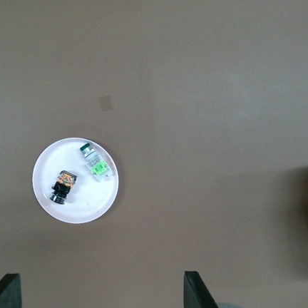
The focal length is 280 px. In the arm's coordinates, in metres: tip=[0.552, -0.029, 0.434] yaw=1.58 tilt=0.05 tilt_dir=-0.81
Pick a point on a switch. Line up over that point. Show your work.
Switch: pixel (62, 188)
Going straight down, the gripper lands at: (124, 178)
Error right in the picture ≈ -0.129 m
Error up in the picture ≈ -0.016 m
Picture right, in the arm's axes = (cos(yaw), sin(yaw)) = (cos(1.58), sin(1.58)) = (-0.009, 1.000)
Picture up, in the arm's axes = (-sin(yaw), cos(yaw)) = (-1.000, -0.009)
Move = error right × picture right + error up × picture up = -0.129 × (-0.009, 1.000) + (-0.016) × (-1.000, -0.009) = (0.017, -0.129) m
Target = tip + move = (0.552, -0.029) + (0.017, -0.129) = (0.569, -0.158) m
Length of the move = √(0.017² + (-0.129)²) = 0.130 m
Already lined up (within 0.02 m)? 0.130 ≥ 0.02, so no
